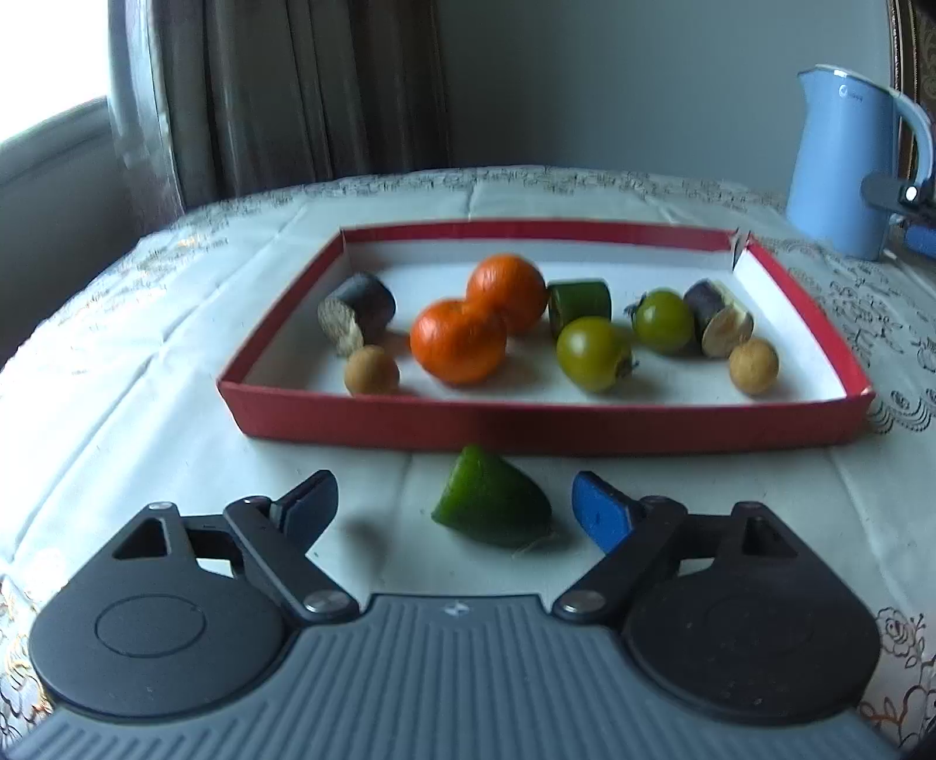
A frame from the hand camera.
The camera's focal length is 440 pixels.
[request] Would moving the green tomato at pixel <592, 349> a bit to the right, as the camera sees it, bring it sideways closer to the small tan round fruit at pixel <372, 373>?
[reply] no
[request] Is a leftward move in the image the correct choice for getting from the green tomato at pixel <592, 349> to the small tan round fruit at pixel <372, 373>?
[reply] yes
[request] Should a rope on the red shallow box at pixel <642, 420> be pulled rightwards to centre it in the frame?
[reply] no
